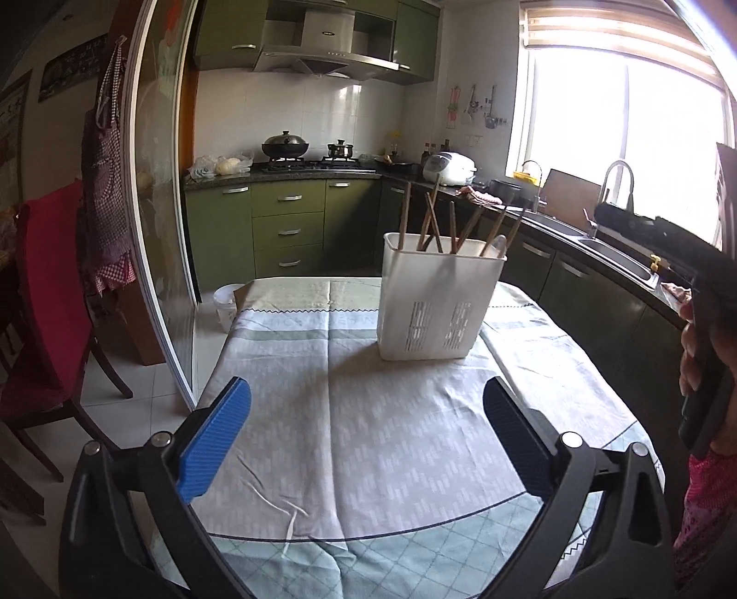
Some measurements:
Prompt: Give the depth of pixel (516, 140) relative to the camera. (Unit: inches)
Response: about 54.9 inches

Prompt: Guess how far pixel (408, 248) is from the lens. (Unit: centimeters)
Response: about 34.1 centimeters

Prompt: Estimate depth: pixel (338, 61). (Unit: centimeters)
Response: about 133.9 centimeters

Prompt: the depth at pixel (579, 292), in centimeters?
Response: about 78.3 centimeters

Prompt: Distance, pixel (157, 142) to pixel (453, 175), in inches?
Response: about 59.7 inches

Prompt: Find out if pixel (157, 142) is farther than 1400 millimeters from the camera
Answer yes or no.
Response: no

